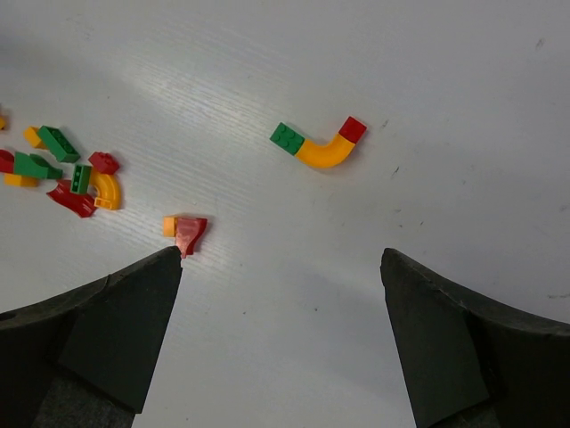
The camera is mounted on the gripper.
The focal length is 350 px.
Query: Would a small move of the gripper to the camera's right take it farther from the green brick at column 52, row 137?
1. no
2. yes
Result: 2
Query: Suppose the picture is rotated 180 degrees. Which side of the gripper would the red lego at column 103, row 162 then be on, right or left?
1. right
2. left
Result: 1
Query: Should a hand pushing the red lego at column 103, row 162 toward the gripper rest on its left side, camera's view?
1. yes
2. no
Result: 1
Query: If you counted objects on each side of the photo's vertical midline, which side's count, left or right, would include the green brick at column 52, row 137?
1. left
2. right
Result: 1
